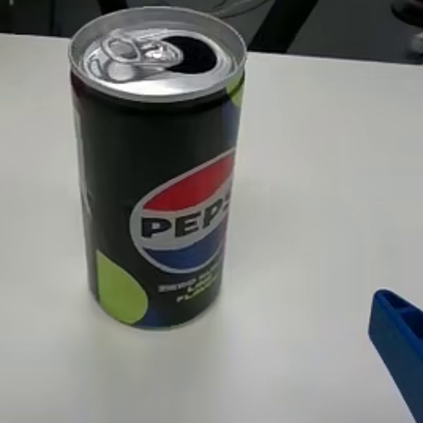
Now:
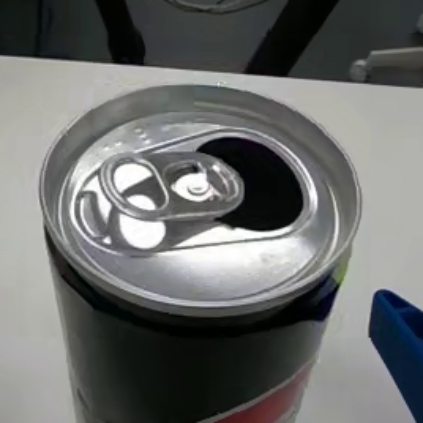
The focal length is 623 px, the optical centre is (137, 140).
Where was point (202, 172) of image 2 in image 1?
[160, 48]
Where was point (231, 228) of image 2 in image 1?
[174, 72]
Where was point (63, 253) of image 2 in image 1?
[82, 80]
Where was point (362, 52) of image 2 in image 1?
hidden
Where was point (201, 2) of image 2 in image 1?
hidden
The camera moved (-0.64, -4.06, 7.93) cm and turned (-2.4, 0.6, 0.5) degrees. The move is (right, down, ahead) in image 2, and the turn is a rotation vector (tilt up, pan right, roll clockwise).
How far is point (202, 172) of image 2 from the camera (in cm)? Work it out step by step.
Same point in image 1: (160, 48)
Lens distortion: small
Without the rotation = (160, 48) rotated by (2.4, -0.6, -0.5) degrees = (153, 21)
Disparity in y = 21 − 172 = -151 px
Pixels from centre = 21 − 140 = -119 px
Depth = (focal length × move down − pixels from centre × move ahead) / disparity = (623 × (-4.06) − (-119) × 7.93) / (-151) = (-2529.38 − (-943.67)) / (-151) = -1585.71 / (-151) = 10.5 cm
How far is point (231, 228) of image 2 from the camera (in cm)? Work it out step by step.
Same point in image 1: (174, 72)
Lens distortion: small
Without the rotation = (174, 72) rotated by (2.4, -0.6, -0.5) degrees = (167, 45)
Disparity in y = 45 − 228 = -183 px
Pixels from centre = 45 − 140 = -95 px
Depth = (focal length × move down − pixels from centre × move ahead) / disparity = (623 × (-4.06) − (-95) × 7.93) / (-183) = (-2529.38 − (-753.35)) / (-183) = -1776.03 / (-183) = 9.7 cm
